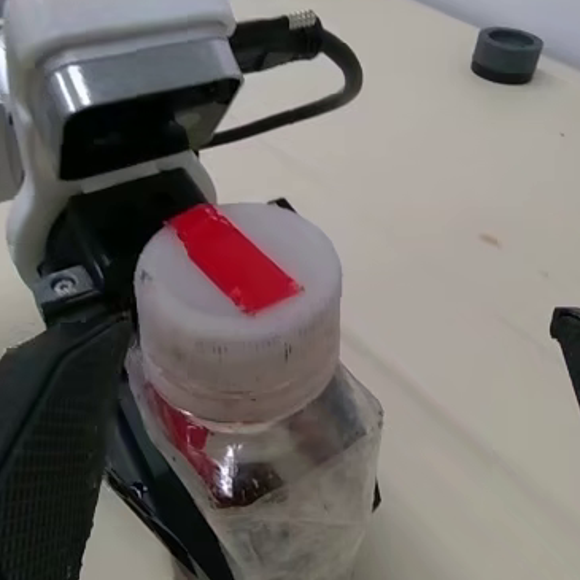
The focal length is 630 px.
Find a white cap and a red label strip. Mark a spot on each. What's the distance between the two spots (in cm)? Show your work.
White cap: pixel (228, 366), depth ≈ 11.3 cm
Red label strip: pixel (237, 267), depth ≈ 11.8 cm
Difference across the image ≈ 1.8 cm
Depth difference = 11.8 - 11.3 = 0.5 cm
Distance = √(difference across the image² + depth difference²) = √(1.8² + 0.5²) = 1.9 cm
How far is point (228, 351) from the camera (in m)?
0.111
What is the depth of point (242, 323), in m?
0.110
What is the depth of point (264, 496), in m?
0.127
